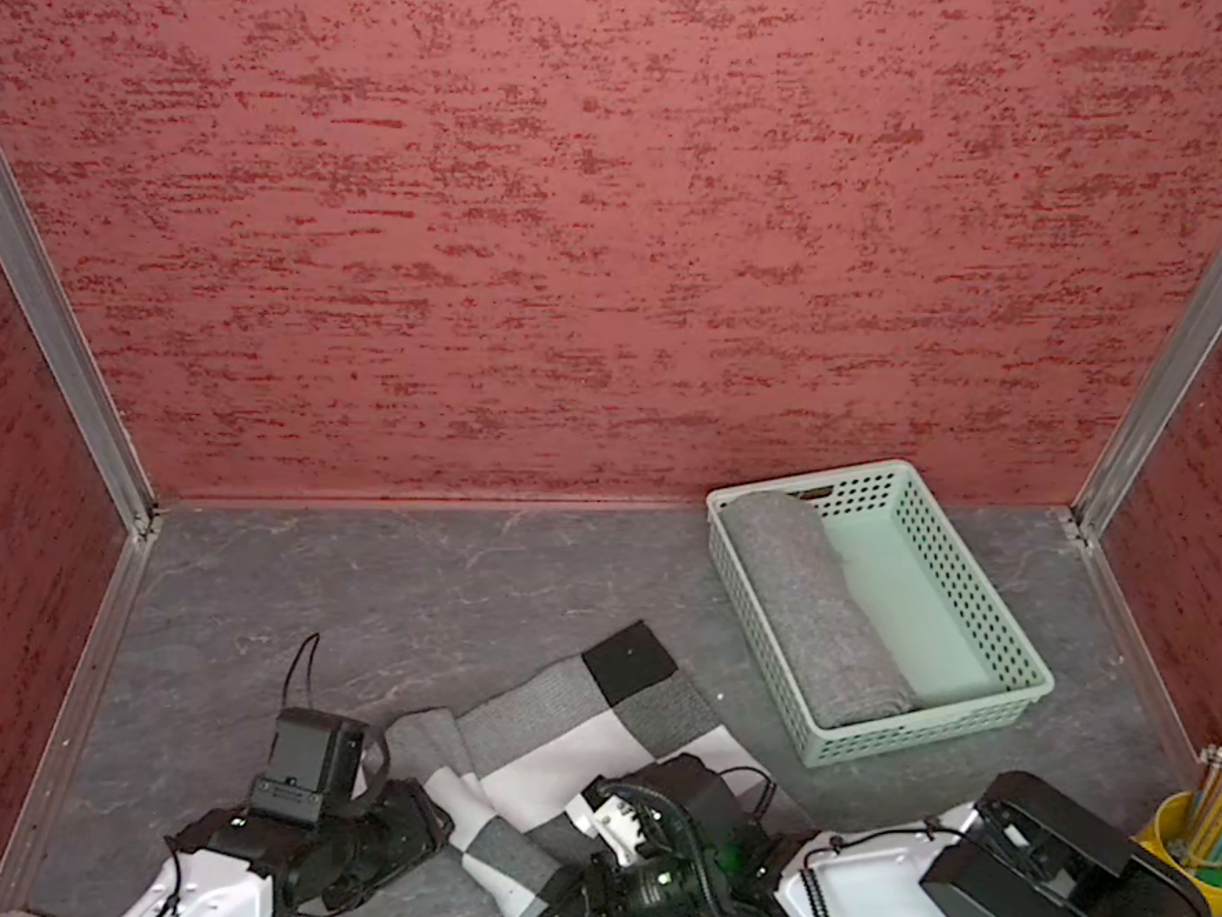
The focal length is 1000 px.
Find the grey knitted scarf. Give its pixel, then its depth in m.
(788, 545), 1.088 m
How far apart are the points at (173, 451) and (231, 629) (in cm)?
25.4
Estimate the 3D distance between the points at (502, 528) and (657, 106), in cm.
50.9
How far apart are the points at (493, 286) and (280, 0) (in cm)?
30.6
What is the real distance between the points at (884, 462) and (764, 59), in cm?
49.6
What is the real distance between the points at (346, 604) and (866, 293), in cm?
65.8
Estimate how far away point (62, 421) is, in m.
1.11
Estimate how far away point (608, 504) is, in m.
1.26
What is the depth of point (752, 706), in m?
1.05
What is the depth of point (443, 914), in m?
0.91
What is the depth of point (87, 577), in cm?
116.4
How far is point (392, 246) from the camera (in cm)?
98.4
